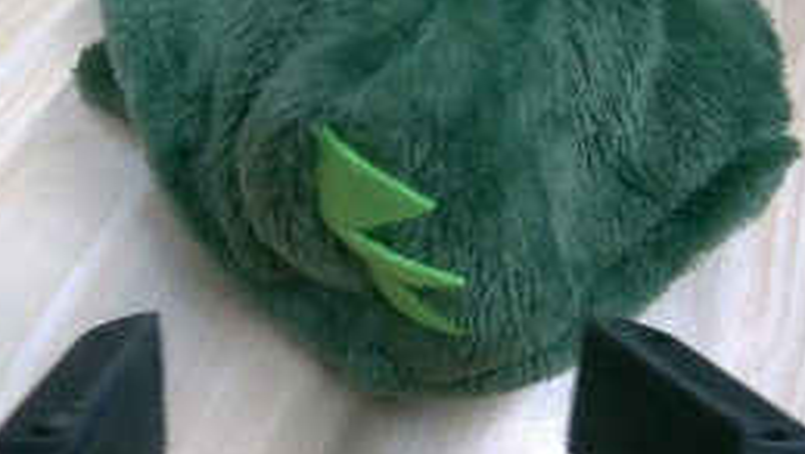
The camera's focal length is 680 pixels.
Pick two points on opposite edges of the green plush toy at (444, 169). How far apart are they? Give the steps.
Actual size: about 12.4 cm
Edges: (153, 169), (784, 169)
Size in the image = 784 - 153 = 631 px
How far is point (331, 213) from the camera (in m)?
0.12
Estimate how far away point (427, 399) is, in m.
0.15
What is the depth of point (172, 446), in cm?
14.6
